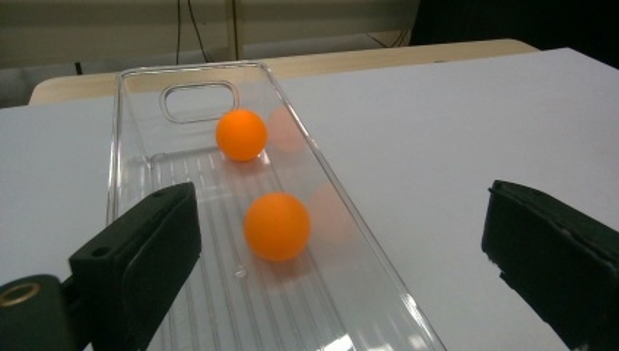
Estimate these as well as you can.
Let me know the depth of point (229, 75). In inches, please. Answer in a sentence.
The depth of point (229, 75) is 9.4 in.
Let me know the depth of point (21, 189). In inches, please. Answer in a sentence.
The depth of point (21, 189) is 9.0 in.
Let me know the depth of point (190, 214). In inches, please. Answer in a sentence.
The depth of point (190, 214) is 3.2 in.
